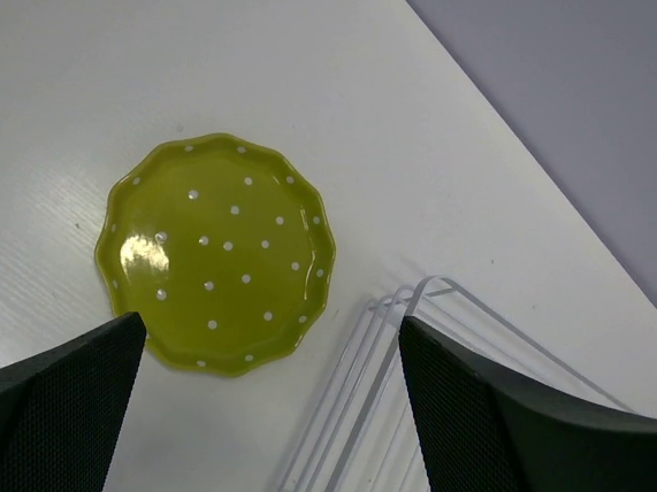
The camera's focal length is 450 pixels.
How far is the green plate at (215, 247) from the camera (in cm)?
36.3
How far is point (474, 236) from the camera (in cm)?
49.2
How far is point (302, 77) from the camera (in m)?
0.42
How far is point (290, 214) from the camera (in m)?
0.40
